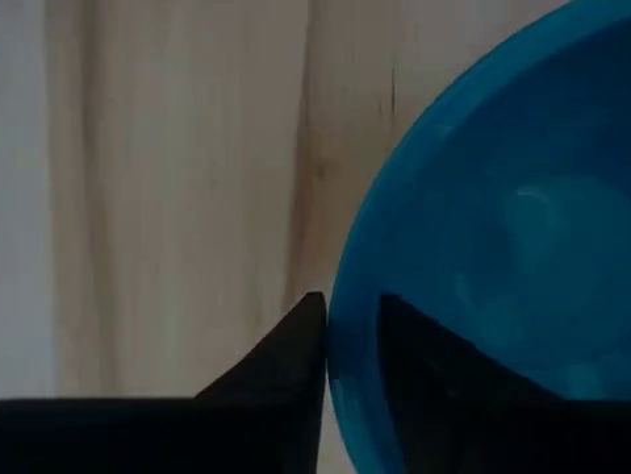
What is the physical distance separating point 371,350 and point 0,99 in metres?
0.160

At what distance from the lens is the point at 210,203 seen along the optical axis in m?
0.159

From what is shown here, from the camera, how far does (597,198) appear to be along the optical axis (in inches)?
5.10

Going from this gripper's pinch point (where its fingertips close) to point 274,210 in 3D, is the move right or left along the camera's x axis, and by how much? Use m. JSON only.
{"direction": "left", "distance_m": 0.027}

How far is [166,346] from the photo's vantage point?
0.171 meters

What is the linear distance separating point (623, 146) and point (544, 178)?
2.2 centimetres

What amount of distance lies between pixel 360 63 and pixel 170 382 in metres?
0.144

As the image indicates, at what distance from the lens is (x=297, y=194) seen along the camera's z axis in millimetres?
157

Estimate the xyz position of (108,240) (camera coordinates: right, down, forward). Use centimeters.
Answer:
(-7.9, 0.1, 16.4)

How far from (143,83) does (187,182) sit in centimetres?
3.8

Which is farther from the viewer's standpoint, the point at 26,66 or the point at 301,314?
the point at 26,66

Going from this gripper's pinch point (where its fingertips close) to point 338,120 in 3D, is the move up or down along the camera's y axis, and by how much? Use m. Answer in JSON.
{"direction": "up", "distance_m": 0.061}

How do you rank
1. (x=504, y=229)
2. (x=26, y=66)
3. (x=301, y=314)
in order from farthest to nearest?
(x=26, y=66) > (x=504, y=229) > (x=301, y=314)

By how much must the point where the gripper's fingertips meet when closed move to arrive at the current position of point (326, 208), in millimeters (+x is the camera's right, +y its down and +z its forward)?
(-7, -30, 48)

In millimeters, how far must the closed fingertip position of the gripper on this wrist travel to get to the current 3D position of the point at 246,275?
67

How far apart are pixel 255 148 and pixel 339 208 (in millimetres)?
38

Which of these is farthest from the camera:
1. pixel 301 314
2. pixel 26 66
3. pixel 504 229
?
pixel 26 66

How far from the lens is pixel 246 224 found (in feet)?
0.525

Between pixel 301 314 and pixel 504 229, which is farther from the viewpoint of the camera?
pixel 504 229

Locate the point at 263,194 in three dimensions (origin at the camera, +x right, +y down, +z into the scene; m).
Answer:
(-0.019, -0.016, 0.157)

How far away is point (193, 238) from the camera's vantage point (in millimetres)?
162

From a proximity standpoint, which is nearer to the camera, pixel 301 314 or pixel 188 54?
pixel 301 314

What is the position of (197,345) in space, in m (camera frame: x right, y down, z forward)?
(-0.047, 0.043, 0.170)

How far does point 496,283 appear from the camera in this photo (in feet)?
0.441

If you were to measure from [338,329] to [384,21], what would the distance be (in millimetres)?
107

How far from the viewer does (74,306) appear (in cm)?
17.0

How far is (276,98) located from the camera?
151 mm
